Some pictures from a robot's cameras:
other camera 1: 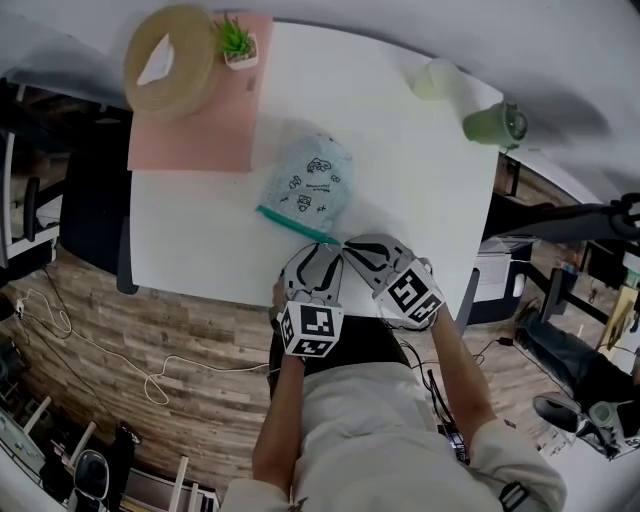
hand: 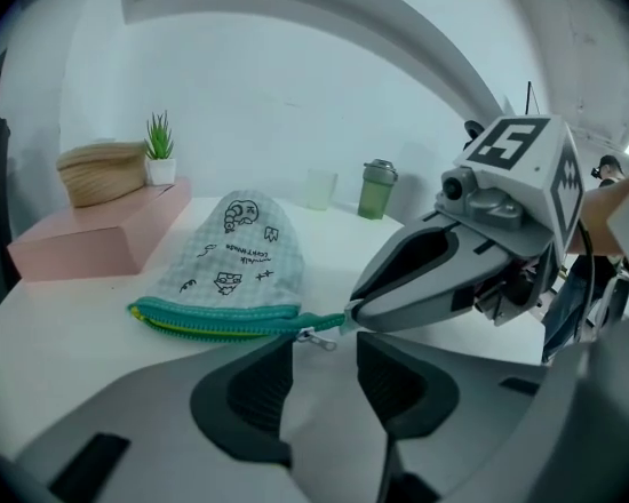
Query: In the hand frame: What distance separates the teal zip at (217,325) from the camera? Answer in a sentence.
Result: In camera coordinates, the teal zip at (217,325) has a depth of 10.1 centimetres.
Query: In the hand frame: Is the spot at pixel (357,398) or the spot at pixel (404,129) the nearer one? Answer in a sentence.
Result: From the camera's viewpoint, the closer of the spot at pixel (357,398) and the spot at pixel (404,129) is the spot at pixel (357,398).
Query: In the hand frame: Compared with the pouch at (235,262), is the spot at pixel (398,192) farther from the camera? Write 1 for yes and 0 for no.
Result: 1
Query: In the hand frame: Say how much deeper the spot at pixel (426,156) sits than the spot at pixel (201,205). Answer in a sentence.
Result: The depth gap between the spot at pixel (201,205) and the farther spot at pixel (426,156) is 29.7 centimetres.
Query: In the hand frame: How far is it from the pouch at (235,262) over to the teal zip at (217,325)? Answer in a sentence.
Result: The pouch at (235,262) and the teal zip at (217,325) are 7.4 centimetres apart.
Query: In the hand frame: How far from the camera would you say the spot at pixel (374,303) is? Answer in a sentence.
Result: The spot at pixel (374,303) has a depth from the camera of 10.5 centimetres.
